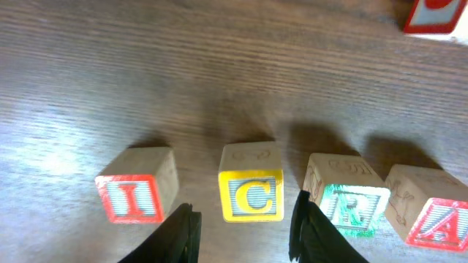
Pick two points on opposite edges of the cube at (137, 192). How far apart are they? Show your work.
Actual size ≈ 4.1 cm
Edges: (135, 148), (139, 223)
Size in pixels = √((139 - 135)² + (223 - 148)²) = 75 px
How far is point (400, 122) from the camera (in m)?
0.126
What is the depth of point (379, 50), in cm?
11.3
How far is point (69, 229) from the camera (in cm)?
17.3
